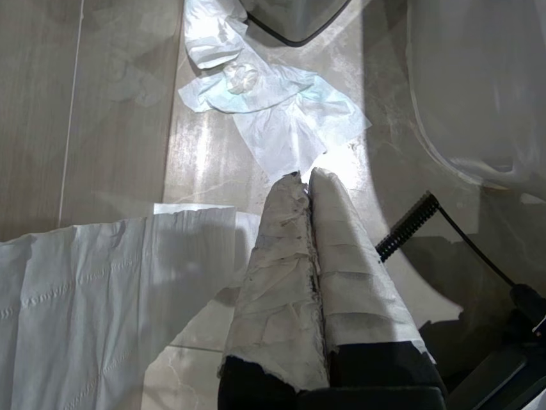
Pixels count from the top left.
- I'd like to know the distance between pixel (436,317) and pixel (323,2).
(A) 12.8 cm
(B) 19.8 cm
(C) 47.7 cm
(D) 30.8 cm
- (C) 47.7 cm
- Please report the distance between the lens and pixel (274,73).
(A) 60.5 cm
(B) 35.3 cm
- (A) 60.5 cm
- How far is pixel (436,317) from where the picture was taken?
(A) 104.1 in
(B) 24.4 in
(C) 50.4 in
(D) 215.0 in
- (B) 24.4 in
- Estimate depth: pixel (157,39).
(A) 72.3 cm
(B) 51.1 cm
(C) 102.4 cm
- (B) 51.1 cm
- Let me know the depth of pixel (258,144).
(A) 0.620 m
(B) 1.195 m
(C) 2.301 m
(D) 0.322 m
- (A) 0.620 m
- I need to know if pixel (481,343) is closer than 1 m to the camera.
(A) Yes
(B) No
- (A) Yes
